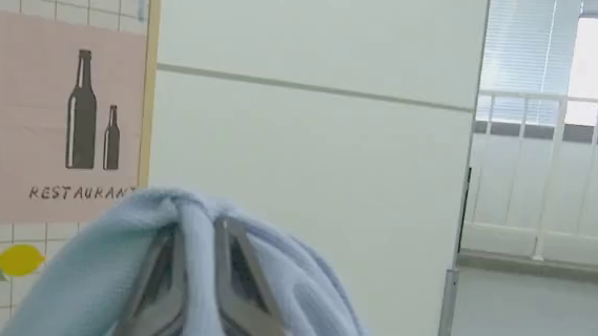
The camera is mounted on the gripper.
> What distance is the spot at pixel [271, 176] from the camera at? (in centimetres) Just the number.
124.7
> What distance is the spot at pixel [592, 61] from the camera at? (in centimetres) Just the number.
345.3
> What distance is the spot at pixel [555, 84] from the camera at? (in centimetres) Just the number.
344.4
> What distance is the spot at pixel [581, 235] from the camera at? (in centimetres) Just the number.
326.4
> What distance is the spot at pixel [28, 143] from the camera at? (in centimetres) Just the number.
71.1
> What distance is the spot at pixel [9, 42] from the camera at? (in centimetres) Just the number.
68.6
